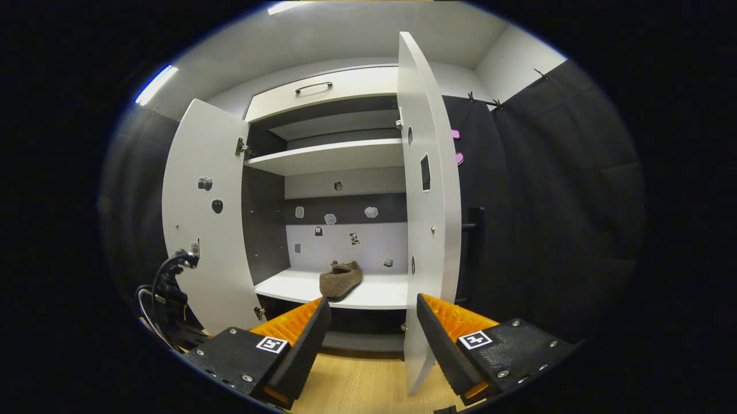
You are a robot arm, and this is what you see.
Q1. Given the point at <223, 169> and the point at <274, 306>, return the one farther from the camera.
A1. The point at <274, 306>

Q2. From where this photo was taken, how far away is the point at <460, 101>? (in millimeters)
A2. 871 millimeters

Q3. Say which is more distant from the camera: the point at <217, 238> or the point at <490, 154>.
A3. The point at <490, 154>

Q4. Say how far the point at <460, 101> is from the point at <490, 154>. (in millimeters)
A4. 456 millimeters

Q5. Okay, how far behind the point at <356, 83> does the point at <480, 202> sit? (in millimeters)
A5. 396 millimeters

